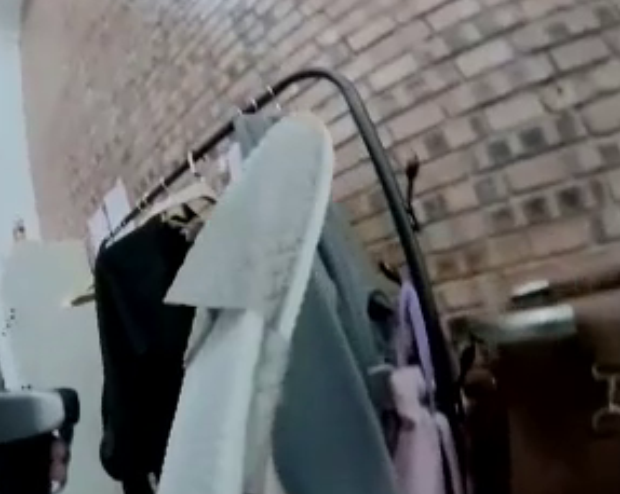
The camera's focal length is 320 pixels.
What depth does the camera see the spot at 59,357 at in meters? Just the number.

1.240

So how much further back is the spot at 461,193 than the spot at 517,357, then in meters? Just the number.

0.404

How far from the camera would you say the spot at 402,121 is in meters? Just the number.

0.742

